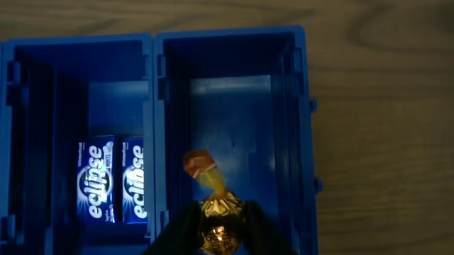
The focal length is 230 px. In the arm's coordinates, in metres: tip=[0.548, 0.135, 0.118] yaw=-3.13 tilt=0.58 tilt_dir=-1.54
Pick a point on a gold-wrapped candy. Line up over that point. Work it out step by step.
Gold-wrapped candy: at (220, 212)
Going straight down, the gripper lands at: (226, 200)
Error right in the image ≈ -0.002 m
Error up in the image ≈ 0.000 m
Image right, in the arm's axes = (cos(yaw), sin(yaw)) = (cos(-3.13), sin(-3.13)) = (-1.000, -0.012)
Image up, in the arm's axes = (-sin(yaw), cos(yaw)) = (0.012, -1.000)
Move = error right × image right + error up × image up = -0.002 × (-1.000, -0.012) + 0.000 × (0.012, -1.000) = (0.002, 0.000) m
Target = tip + move = (0.548, 0.135) + (0.002, 0.000) = (0.550, 0.135) m
Distance to move = √(0.002² + 0.000²) = 0.002 m
Lined up already (within 0.02 m)? 0.002 < 0.02, so yes
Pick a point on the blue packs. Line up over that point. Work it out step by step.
Blue packs: at (113, 180)
Going straight down, the gripper lands at: (226, 200)
Error right in the image ≈ -0.097 m
Error up in the image ≈ -0.006 m, after correcting for the viewing angle (in raw pixels, the point is above the landing spot)
Image right, in the arm's axes = (cos(yaw), sin(yaw)) = (cos(-3.13), sin(-3.13)) = (-1.000, -0.012)
Image up, in the arm's axes = (-sin(yaw), cos(yaw)) = (0.012, -1.000)
Move = error right × image right + error up × image up = -0.097 × (-1.000, -0.012) + (-0.006) × (0.012, -1.000) = (0.097, 0.007) m
Target = tip + move = (0.548, 0.135) + (0.097, 0.007) = (0.645, 0.142) m
Distance to move = √(0.097² + 0.007²) = 0.097 m
Lined up already (within 0.02 m)? 0.097 ≥ 0.02, so no
